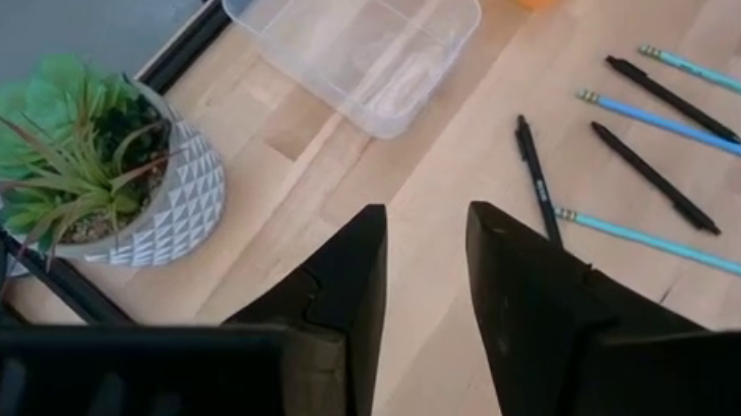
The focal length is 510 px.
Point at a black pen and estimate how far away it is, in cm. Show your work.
Pixel: (691, 212)
Edge pixels: (591, 124), (715, 234)
Apparent size = √((715 - 591)² + (234 - 124)²) = 166 px
Real size ≈ 14.3 cm
Distance = focal length · real size / apparent size = 510 · 14.3 / 166 = 43.9 cm
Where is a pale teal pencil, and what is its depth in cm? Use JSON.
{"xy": [619, 231], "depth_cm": 45.3}
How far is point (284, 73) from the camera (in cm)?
50.5
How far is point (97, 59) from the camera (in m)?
1.436
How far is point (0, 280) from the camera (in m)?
0.417
